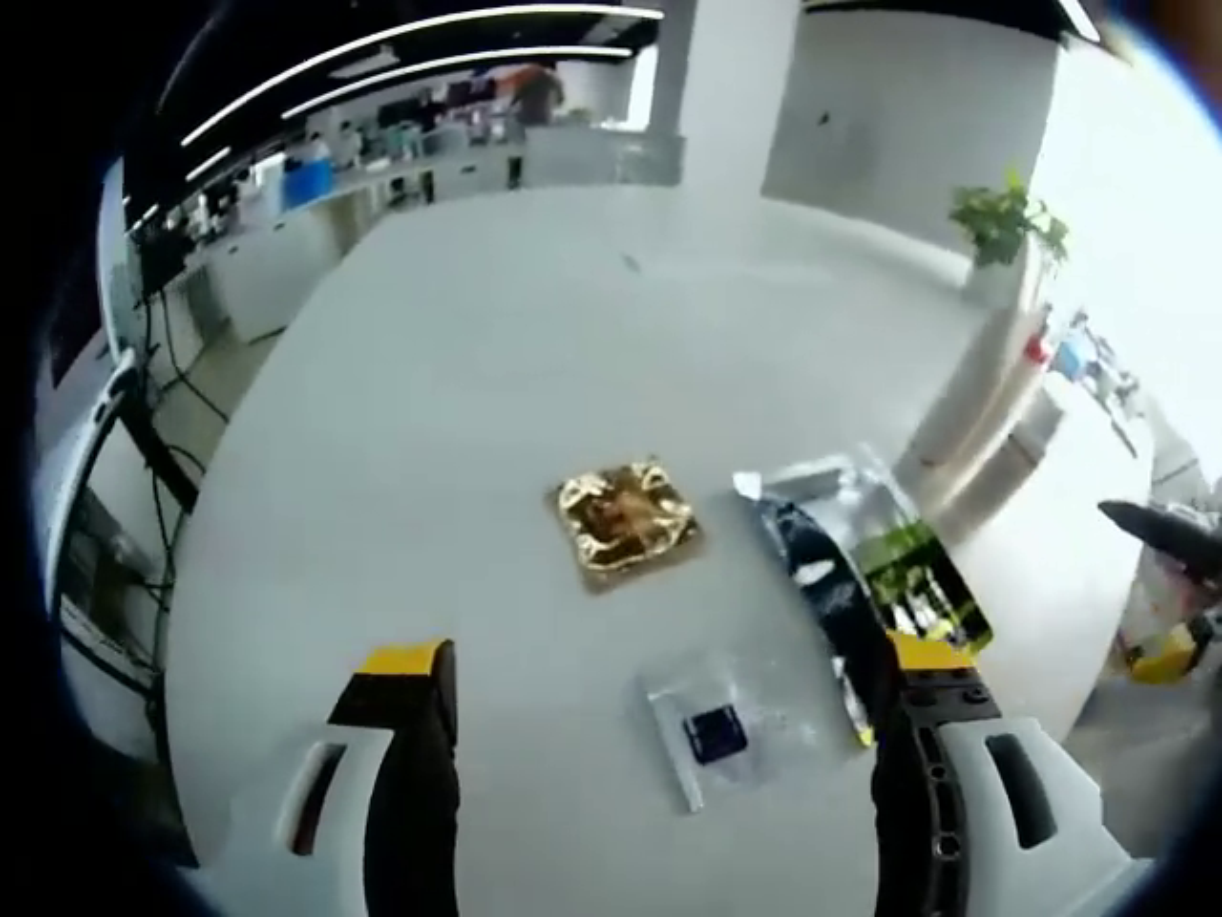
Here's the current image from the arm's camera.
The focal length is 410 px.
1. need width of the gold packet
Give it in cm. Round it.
6 centimetres
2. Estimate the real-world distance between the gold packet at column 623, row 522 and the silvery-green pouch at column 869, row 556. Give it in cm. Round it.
14 centimetres
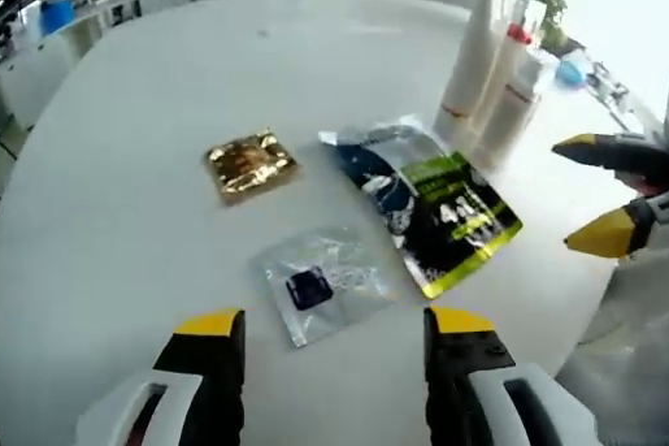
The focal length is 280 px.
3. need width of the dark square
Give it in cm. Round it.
2 centimetres
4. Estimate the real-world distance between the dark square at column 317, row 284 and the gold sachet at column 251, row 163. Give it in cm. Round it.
11 centimetres
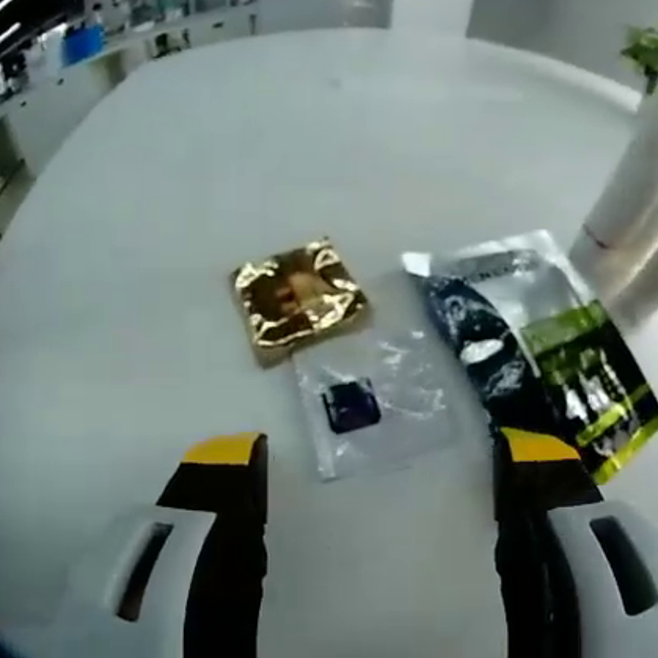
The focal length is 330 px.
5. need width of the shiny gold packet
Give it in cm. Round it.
6 centimetres
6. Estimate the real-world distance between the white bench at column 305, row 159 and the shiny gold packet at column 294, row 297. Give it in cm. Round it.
14 centimetres
